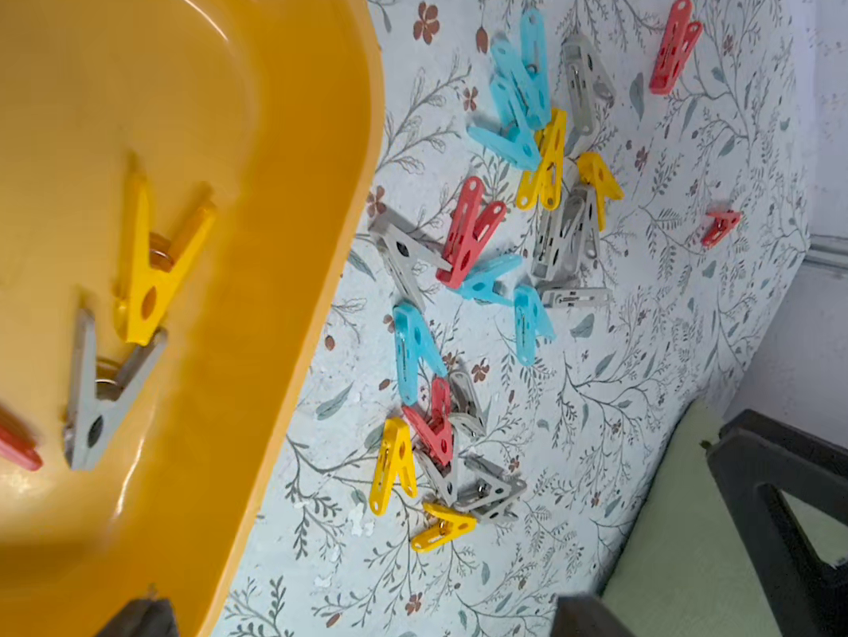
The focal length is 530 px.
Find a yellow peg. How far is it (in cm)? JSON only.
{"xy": [155, 259], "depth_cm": 19.5}
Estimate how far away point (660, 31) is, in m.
0.378
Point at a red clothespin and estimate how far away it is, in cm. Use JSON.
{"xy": [681, 33], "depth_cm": 37.6}
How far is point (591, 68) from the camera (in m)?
0.321
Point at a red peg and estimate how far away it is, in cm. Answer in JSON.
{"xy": [474, 222], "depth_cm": 29.4}
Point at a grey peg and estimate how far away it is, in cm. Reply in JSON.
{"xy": [97, 409], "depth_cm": 19.2}
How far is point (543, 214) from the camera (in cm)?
34.8
